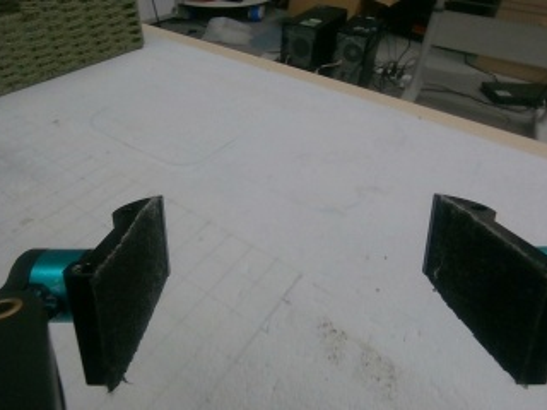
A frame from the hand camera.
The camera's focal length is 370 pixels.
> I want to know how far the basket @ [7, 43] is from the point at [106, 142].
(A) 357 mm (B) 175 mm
B
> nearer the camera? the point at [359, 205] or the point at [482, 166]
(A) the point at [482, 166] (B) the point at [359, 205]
B
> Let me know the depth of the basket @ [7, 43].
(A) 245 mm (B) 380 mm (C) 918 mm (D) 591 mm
B
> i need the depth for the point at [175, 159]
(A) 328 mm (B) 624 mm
A
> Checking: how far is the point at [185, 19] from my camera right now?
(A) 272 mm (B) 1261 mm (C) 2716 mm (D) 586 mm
C
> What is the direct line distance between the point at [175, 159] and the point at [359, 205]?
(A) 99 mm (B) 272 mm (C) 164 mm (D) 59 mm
C
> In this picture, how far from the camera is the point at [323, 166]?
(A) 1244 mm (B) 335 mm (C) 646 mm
B
